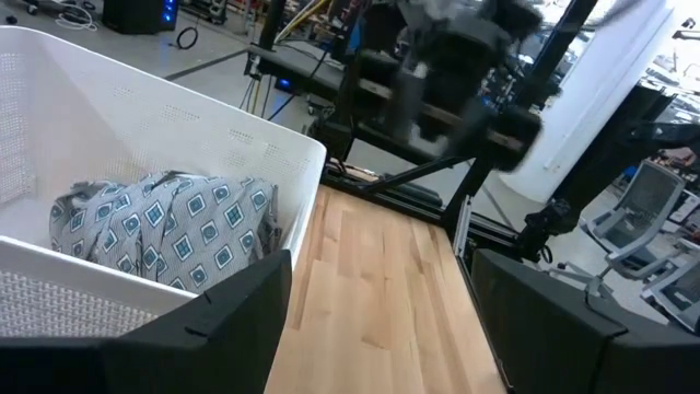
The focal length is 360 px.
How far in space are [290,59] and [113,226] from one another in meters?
0.980

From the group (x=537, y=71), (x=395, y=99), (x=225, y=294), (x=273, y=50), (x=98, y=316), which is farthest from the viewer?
(x=273, y=50)

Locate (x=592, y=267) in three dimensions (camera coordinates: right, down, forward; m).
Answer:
(2.129, 0.598, 3.123)

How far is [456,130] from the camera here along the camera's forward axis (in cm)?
32.3

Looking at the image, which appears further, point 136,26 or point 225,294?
point 136,26

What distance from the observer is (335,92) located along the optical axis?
1134 millimetres

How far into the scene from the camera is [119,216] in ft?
1.123

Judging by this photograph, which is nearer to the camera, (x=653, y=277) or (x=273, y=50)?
(x=273, y=50)

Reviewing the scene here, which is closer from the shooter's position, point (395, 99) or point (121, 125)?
point (395, 99)

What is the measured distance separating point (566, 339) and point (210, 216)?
332 mm

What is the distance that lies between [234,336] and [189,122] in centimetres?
44.3

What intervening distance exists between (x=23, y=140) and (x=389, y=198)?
26.27 inches

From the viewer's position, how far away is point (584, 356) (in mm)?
63

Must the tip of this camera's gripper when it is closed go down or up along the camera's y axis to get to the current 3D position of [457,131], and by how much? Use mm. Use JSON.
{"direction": "up", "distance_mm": 82}

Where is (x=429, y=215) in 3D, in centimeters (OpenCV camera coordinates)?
(19.1, 3.7, 88.6)

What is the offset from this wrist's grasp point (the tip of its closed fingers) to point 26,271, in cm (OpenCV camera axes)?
(-19.6, 2.2, 9.0)

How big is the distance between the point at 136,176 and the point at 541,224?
88.8 centimetres

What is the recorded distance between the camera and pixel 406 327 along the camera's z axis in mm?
544

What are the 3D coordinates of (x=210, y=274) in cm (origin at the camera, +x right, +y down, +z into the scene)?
(-13.8, 7.1, 34.2)

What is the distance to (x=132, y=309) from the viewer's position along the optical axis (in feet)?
0.695

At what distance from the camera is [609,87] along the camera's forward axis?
3559 millimetres

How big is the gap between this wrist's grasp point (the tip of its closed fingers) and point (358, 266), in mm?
529

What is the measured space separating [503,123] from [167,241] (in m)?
0.336

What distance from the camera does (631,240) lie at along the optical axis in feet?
7.562

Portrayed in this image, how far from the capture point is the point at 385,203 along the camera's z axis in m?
0.863

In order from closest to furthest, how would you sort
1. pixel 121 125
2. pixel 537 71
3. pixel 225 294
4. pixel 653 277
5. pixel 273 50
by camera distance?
pixel 225 294 < pixel 121 125 < pixel 537 71 < pixel 273 50 < pixel 653 277

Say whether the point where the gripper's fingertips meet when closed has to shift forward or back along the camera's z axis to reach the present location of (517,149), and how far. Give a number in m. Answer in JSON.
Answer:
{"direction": "forward", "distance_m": 0.221}
